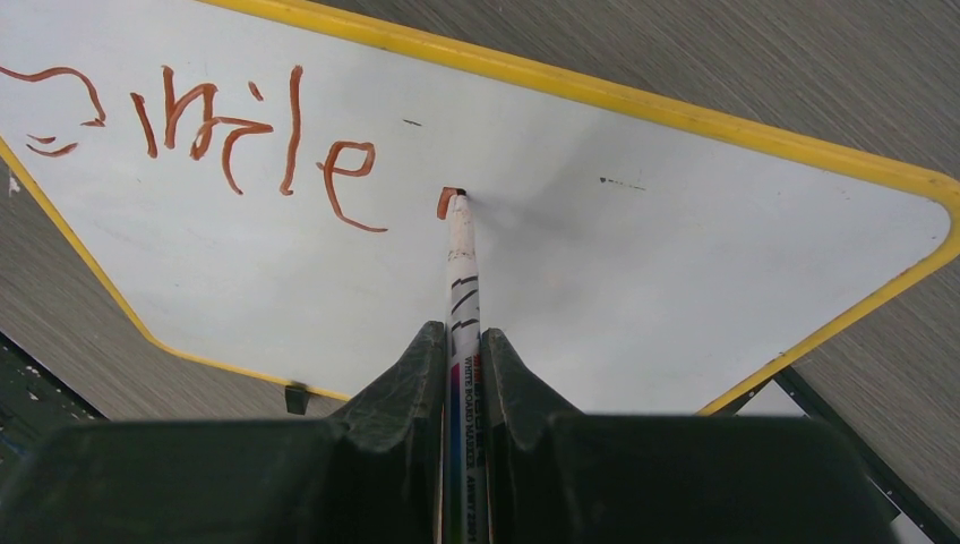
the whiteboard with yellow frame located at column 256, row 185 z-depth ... 0.189 m
